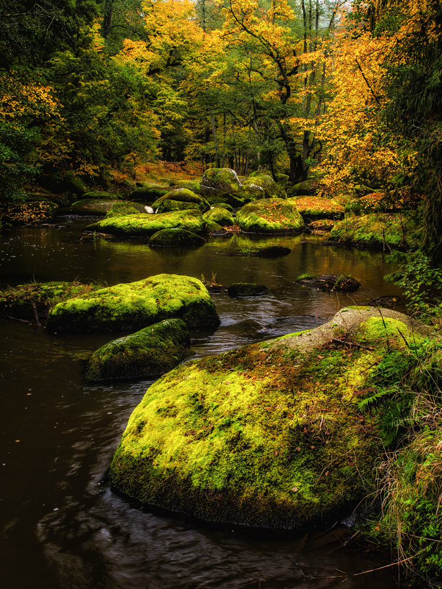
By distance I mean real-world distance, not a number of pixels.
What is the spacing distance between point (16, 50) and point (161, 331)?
8.65 metres

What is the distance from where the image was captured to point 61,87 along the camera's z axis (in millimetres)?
18234

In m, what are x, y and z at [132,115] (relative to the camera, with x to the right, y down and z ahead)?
(-6.48, -13.15, 27.78)

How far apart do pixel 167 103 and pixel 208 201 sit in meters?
12.9

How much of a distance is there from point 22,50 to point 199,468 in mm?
11020

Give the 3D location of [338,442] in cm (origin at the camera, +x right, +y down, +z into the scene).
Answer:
(91, 114, 291)

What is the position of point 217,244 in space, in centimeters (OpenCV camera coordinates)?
(-15, -227, 1719)

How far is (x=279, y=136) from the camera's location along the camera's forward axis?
29.0m

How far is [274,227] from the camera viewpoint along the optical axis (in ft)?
68.0

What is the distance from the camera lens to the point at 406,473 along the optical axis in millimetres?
2504

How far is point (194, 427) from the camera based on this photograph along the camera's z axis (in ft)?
10.7

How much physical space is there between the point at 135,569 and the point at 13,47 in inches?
451

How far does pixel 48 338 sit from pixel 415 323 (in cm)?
590

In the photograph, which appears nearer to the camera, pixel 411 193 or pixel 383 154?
pixel 411 193

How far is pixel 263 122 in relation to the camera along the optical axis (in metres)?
33.7

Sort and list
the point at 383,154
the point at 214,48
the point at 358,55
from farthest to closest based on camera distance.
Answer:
the point at 214,48, the point at 358,55, the point at 383,154

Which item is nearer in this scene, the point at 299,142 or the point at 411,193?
the point at 411,193

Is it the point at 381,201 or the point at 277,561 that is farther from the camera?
the point at 381,201

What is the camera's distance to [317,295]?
32.8 ft

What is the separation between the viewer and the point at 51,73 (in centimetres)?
1374

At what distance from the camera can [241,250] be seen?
15492mm

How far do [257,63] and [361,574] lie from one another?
32.3 metres

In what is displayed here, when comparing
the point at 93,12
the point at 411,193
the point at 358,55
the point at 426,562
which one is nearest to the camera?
the point at 426,562
